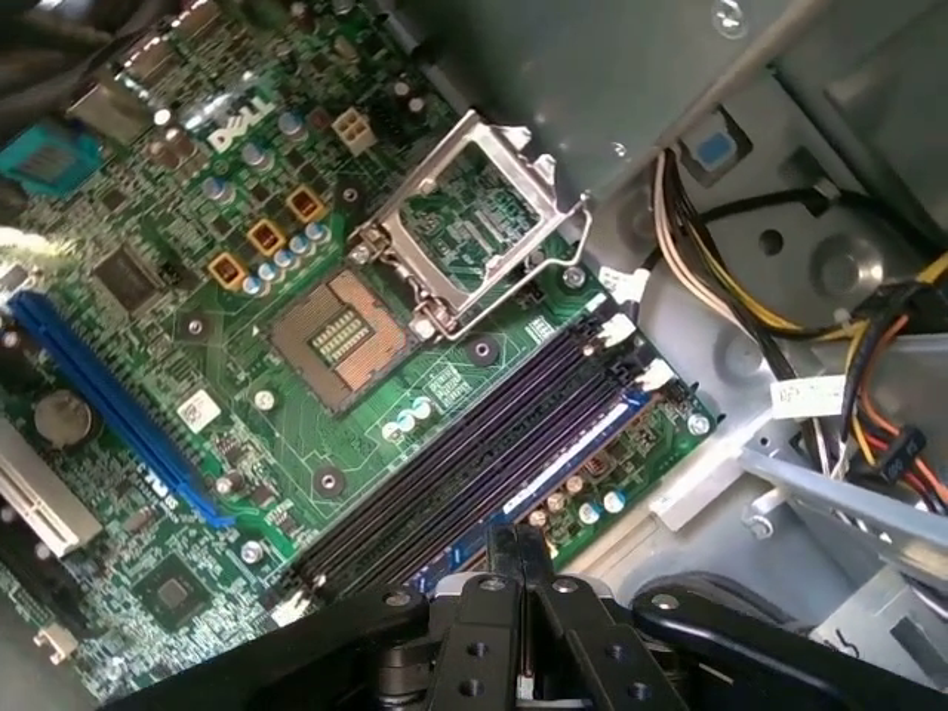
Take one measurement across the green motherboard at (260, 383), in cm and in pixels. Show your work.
Physical span ≈ 15.4 cm
Opposite edges: (73, 196), (371, 494)
Span in pixels = sqrt((371 - 73)^2 + (494 - 196)^2) = 421 px
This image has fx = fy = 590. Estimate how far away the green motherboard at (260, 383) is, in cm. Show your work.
Depth = focal length * physical span / span in pixels = 590 * 15.4 / 421 = 21.6 cm
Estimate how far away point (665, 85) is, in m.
0.114
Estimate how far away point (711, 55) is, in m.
0.098
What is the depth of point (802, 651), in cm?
8.8
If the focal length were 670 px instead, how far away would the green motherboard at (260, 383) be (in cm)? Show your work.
Depth = focal length * physical span / span in pixels = 670 * 15.4 / 421 = 24.5 cm
